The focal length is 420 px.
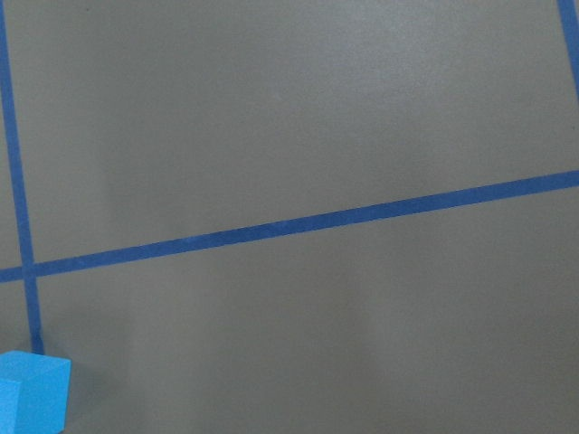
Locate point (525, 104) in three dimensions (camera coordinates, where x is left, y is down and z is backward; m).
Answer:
(-0.151, -0.071, -0.268)

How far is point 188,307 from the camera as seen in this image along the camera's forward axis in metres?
0.291

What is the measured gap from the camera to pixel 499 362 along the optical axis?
0.262 meters

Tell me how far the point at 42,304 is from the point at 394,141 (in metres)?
0.277

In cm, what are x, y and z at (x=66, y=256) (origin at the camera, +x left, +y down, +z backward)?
(16.3, 3.0, -30.5)

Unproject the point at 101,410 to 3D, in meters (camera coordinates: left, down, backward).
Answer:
(0.133, 0.138, -0.296)

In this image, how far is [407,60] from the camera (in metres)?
0.279

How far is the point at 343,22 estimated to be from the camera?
286mm

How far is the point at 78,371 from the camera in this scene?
0.982 ft

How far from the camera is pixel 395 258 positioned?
27.4 centimetres

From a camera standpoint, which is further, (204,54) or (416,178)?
(204,54)

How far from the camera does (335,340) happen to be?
277 mm

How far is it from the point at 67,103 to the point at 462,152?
0.934 ft

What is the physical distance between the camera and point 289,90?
0.289 meters

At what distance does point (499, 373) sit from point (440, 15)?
0.773ft

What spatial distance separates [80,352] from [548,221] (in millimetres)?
330

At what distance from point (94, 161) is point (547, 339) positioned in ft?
1.080

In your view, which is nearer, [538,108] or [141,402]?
[538,108]

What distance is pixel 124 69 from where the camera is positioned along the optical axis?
306 mm

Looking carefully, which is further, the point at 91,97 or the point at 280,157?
the point at 91,97

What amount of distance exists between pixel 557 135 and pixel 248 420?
0.901 ft
